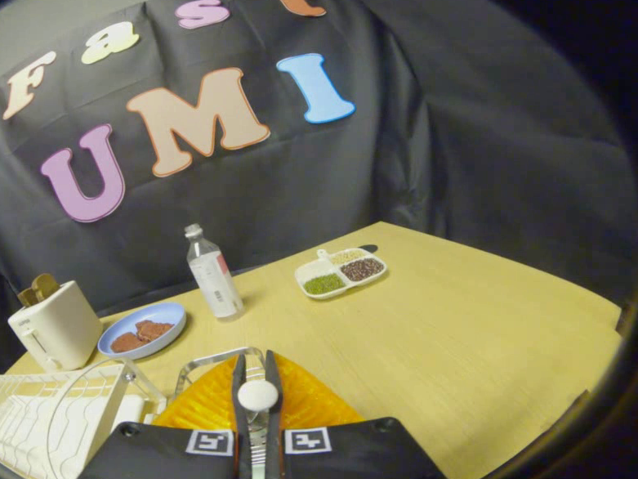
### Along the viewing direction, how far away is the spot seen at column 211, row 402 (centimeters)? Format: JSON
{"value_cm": 8.3}

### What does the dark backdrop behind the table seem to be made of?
Black fabric

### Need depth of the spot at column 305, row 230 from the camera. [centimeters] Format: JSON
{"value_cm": 75.8}

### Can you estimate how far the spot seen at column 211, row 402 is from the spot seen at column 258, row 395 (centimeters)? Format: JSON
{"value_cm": 2.0}

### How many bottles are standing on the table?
One bottle

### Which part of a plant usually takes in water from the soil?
A plant usually takes in water from the soil through its roots.

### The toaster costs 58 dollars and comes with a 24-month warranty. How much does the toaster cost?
The toaster costs 58 dollars.

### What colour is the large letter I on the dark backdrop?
The letter I is light blue.

